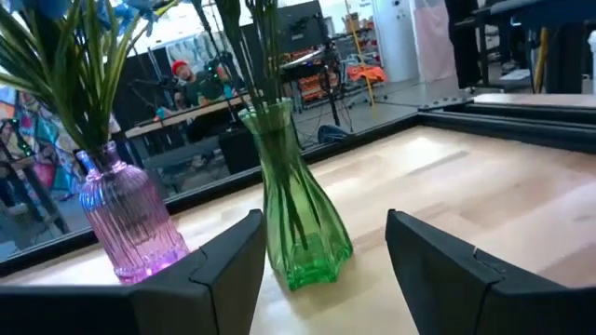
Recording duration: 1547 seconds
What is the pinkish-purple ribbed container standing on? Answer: It is standing on a light wooden surface.
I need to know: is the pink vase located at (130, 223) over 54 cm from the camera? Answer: no
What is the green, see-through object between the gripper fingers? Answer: A glass-like vase
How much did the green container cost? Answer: Can't tell from the photo
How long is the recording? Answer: 1547 seconds
